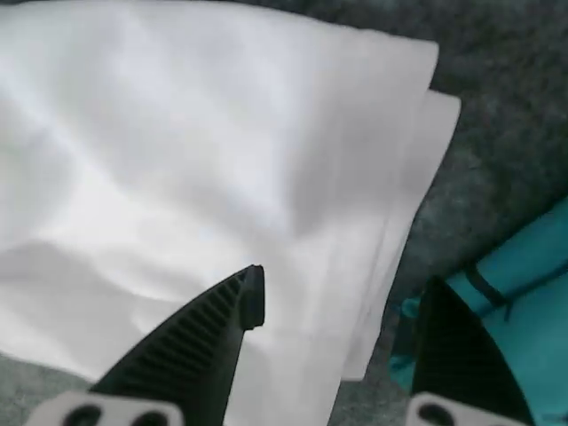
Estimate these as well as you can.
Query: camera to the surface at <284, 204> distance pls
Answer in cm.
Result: 14.0 cm
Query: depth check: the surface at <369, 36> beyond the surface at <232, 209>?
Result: No
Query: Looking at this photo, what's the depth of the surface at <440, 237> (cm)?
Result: 14.2 cm
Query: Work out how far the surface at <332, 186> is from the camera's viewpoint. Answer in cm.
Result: 13.5 cm
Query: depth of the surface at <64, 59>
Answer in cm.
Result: 12.0 cm
